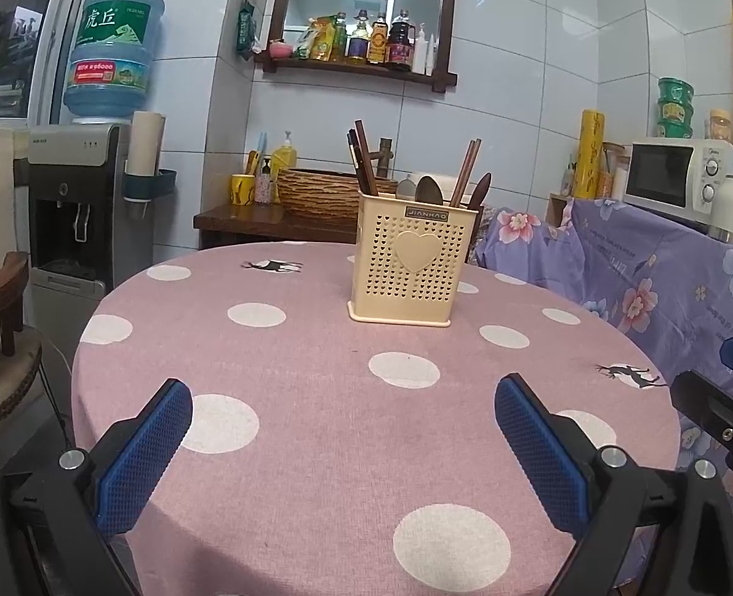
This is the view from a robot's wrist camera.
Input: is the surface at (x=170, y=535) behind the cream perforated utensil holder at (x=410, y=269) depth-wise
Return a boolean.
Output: false
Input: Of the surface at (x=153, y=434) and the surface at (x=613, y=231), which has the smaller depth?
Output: Should be the surface at (x=153, y=434).
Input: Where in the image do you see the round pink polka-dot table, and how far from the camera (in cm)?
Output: (x=318, y=413), 28.8 centimetres
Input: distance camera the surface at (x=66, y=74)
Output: I'd say 71.5 centimetres.
